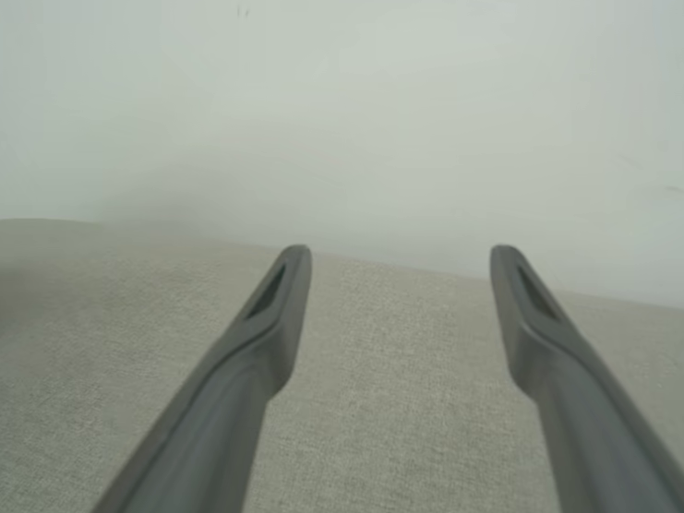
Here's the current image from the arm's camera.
Prompt: How far does the spot at (355, 459) sit from the spot at (115, 244) (cm)? Roughly is fine. Return JSON.
Response: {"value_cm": 41}

Prompt: How far does the spot at (640, 232) sit from the spot at (461, 77) (cm)? Roughly is fine. Return JSON.
Response: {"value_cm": 29}

Prompt: How far does the spot at (90, 242) sit from the spot at (236, 419) (cm)? Roughly is fine. Return JSON.
Response: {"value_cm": 57}

Prompt: Could you estimate how far the spot at (90, 242) is from the camera (cm)? Roughly is fine. Return JSON.
Response: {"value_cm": 57}

Prompt: Compute the depth of the spot at (115, 244) in camera coordinates. [cm] Roughly is fine. Return JSON.
Response: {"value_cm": 56}

Prompt: I'd like to know which is nearer the camera: the spot at (640, 232) or the spot at (355, 459). Return JSON.
Response: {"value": "spot at (355, 459)"}

